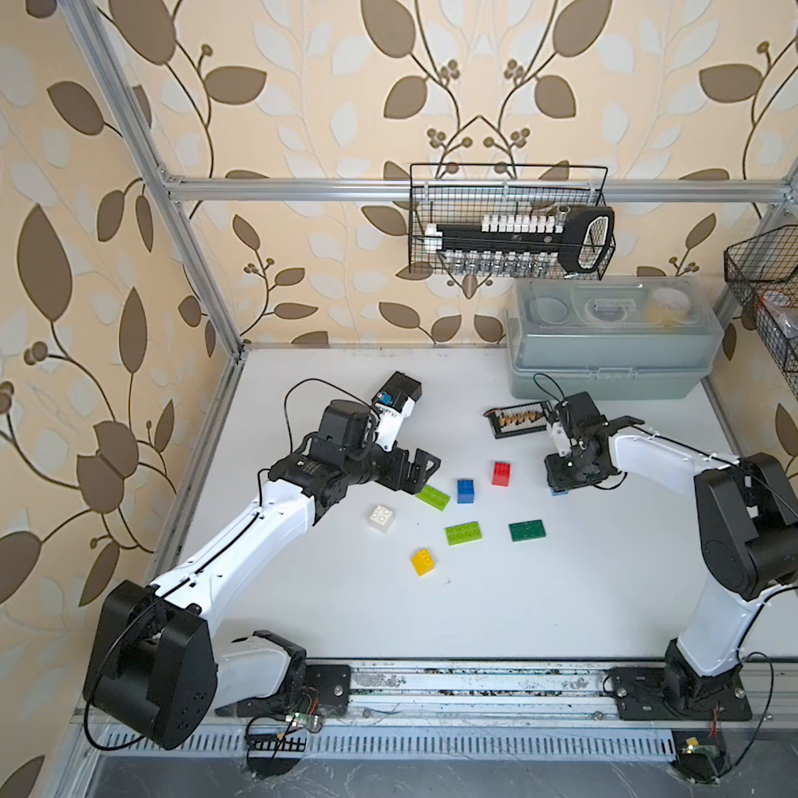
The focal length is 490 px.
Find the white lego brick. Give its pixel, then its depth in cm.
(381, 518), 90.4 cm
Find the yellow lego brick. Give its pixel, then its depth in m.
(422, 558), 0.869 m
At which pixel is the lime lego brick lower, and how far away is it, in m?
(463, 533), 0.916 m
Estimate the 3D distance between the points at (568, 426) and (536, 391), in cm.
11.5
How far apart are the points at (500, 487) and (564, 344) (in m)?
0.318
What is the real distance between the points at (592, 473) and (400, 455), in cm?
32.7
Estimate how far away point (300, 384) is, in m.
0.691
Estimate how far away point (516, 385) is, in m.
1.111
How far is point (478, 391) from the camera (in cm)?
112.5
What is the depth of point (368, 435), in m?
0.673
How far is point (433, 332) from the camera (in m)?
1.227
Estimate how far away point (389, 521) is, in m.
0.907
